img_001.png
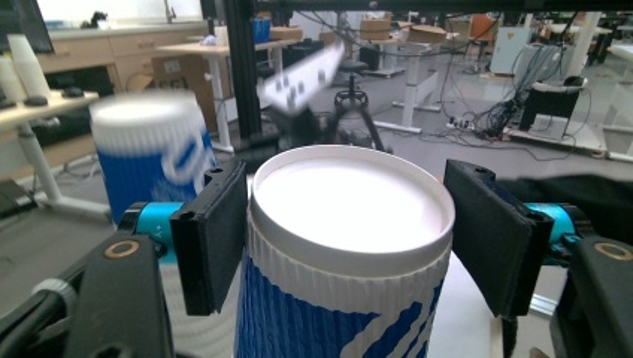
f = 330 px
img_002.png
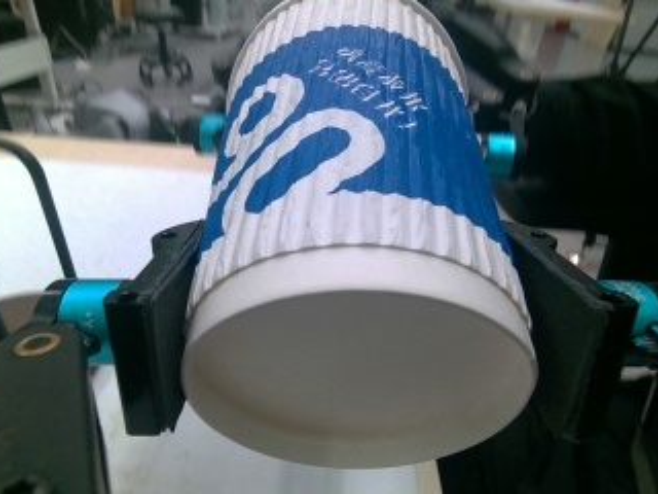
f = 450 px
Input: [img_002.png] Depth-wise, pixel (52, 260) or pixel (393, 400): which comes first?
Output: Pixel (393, 400)
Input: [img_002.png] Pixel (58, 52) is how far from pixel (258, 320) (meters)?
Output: 4.23 metres
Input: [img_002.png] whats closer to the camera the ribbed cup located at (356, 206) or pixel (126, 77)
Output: The ribbed cup located at (356, 206)
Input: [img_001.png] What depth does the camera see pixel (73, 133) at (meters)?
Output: 2.36 metres
